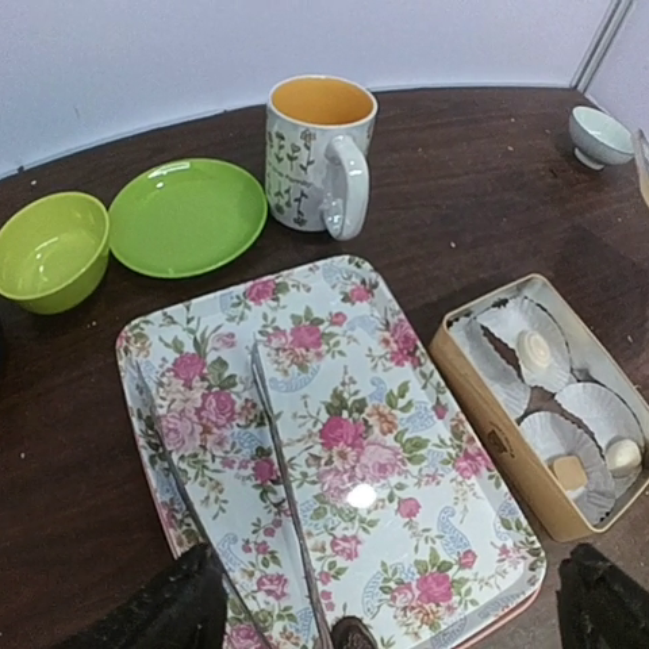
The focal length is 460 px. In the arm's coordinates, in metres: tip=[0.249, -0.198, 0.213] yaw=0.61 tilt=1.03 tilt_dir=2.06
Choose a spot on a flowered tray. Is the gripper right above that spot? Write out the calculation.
Flowered tray: pixel (440, 560)
Going straight down, the gripper lands at: (331, 593)
Gap right in the image ≈ 0.072 m
Gap up in the image ≈ 0.024 m
Image right, in the arm's axes = (cos(yaw), sin(yaw)) = (cos(0.61), sin(0.61)) = (0.820, 0.573)
Image up, in the arm's axes = (-sin(yaw), cos(yaw)) = (-0.573, 0.820)
Move = gap right · image right + gap up · image up = 0.072 · (0.820, 0.573) + 0.024 · (-0.573, 0.820) = (0.045, 0.061) m
Target = tip + move = (0.249, -0.198) + (0.045, 0.061) = (0.294, -0.137) m
Length of the move = √(0.045² + 0.061²) = 0.076 m
Lined up (within 0.02 m)? 0.076 ≥ 0.02, so no
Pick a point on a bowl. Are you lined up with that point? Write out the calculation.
Bowl: pixel (46, 264)
Going straight down, the gripper lands at: (331, 593)
Gap right in the image ≈ -0.273 m
Gap up in the image ≈ 0.219 m
Image right, in the arm's axes = (cos(yaw), sin(yaw)) = (cos(0.61), sin(0.61)) = (0.820, 0.573)
Image up, in the arm's axes = (-sin(yaw), cos(yaw)) = (-0.573, 0.820)
Move = gap right · image right + gap up · image up = -0.273 · (0.820, 0.573) + 0.219 · (-0.573, 0.820) = (-0.349, 0.023) m
Target = tip + move = (0.249, -0.198) + (-0.349, 0.023) = (-0.100, -0.175) m
Length of the move = √((-0.349)² + 0.023²) = 0.350 m
Lined up (within 0.02 m)? 0.350 ≥ 0.02, so no
